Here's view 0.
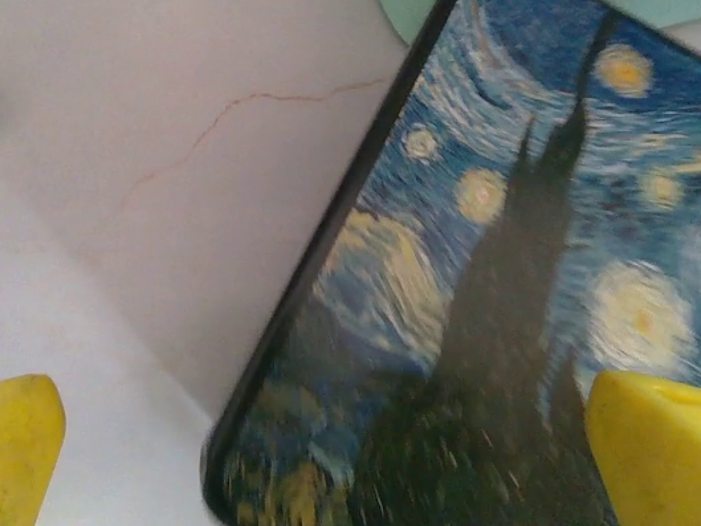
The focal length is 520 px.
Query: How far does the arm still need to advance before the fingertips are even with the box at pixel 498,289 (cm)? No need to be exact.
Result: Roughly 4 cm.
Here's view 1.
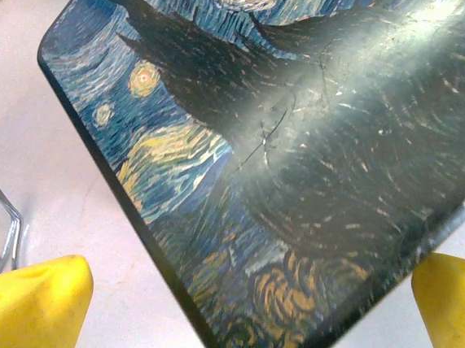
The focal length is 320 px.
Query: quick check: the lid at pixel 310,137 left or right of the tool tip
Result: I'd say right.
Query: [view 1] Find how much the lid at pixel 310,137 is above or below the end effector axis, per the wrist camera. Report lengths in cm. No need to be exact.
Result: 4 cm up relative to the gripper axis.
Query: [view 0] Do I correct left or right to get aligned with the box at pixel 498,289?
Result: For the box at pixel 498,289, it's right.
